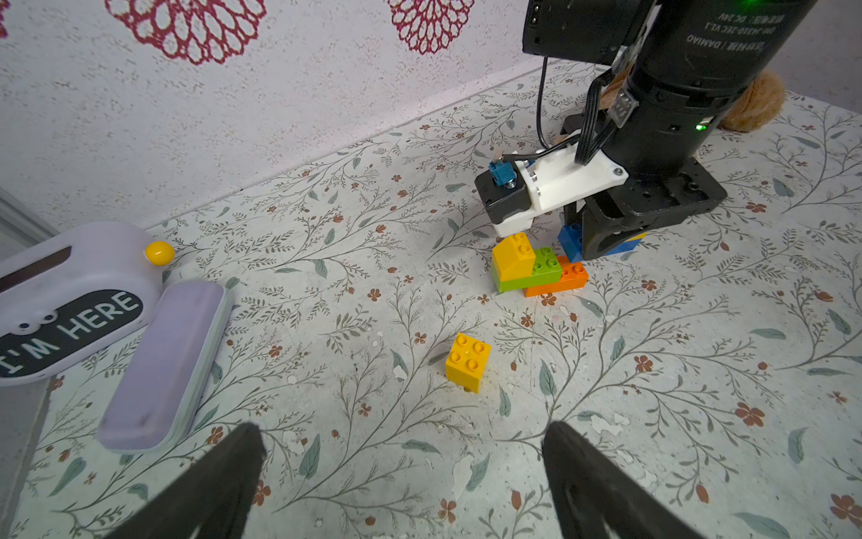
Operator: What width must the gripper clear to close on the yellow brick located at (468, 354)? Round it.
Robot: ~3 centimeters
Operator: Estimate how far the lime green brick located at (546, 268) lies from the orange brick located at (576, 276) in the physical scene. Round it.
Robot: ~4 centimeters
